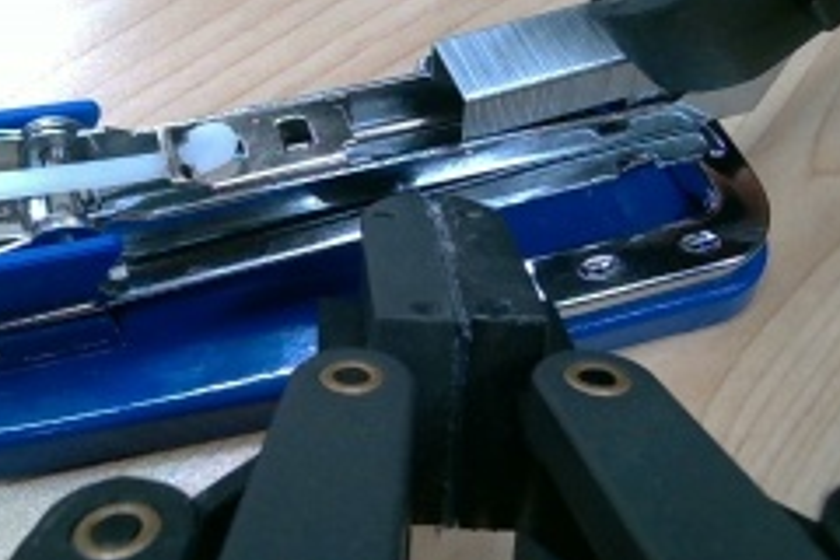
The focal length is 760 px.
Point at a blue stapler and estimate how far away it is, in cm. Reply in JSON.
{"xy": [106, 260], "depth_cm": 9.2}
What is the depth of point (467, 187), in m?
0.11
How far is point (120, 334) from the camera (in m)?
0.11
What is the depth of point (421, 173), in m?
0.10
